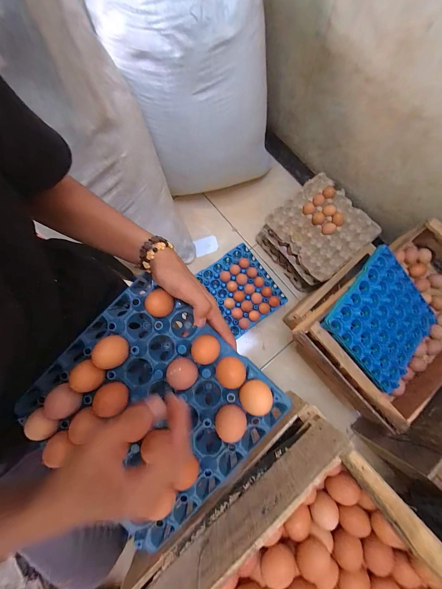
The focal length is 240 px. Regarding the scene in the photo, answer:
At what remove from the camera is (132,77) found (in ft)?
2.081

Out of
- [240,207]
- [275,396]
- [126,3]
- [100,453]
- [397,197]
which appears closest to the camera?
[100,453]

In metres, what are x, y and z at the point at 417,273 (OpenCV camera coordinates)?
(0.630, -0.066, 0.754)

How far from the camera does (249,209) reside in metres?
1.044

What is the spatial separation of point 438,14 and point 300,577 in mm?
1046

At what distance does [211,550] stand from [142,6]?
3.567 ft

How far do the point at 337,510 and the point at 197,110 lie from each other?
3.189 feet

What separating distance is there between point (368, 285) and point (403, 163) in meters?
0.422

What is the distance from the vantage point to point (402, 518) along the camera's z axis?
321 millimetres

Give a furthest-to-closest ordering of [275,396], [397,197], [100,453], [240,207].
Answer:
[240,207], [397,197], [275,396], [100,453]

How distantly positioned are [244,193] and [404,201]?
0.592 meters

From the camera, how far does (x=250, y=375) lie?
32.1 cm

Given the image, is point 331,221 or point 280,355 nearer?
point 331,221

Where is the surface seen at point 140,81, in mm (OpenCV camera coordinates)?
(-219, -579, 637)

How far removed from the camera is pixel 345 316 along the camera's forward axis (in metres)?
0.582

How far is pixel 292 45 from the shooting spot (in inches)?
27.08

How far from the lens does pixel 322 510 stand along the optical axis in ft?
1.224

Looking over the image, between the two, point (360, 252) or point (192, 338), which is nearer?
point (192, 338)

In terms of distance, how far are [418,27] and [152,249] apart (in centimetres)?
76.0

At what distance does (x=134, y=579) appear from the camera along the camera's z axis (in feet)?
1.491

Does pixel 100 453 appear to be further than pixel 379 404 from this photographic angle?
No

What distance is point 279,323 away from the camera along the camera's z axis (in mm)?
977

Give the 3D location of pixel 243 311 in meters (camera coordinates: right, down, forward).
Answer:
(0.084, 0.065, 0.871)
